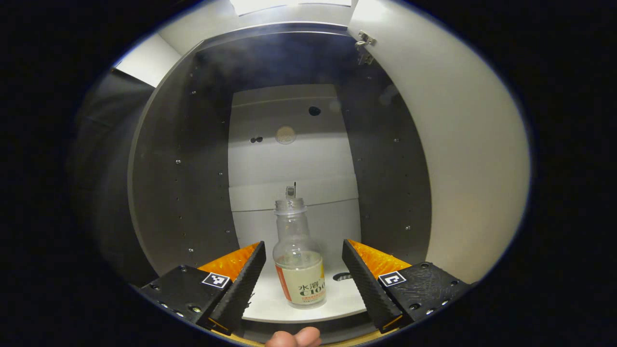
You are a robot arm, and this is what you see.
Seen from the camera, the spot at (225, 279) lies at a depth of 6 centimetres.
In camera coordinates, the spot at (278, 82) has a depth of 40 centimetres.
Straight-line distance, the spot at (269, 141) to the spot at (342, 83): 28 centimetres.
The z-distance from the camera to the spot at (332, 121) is 41 centimetres.
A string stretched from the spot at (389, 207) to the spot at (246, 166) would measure 33 centimetres.
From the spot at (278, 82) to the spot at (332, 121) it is 23 centimetres.
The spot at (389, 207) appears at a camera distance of 24 centimetres.
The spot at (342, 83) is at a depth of 35 centimetres.
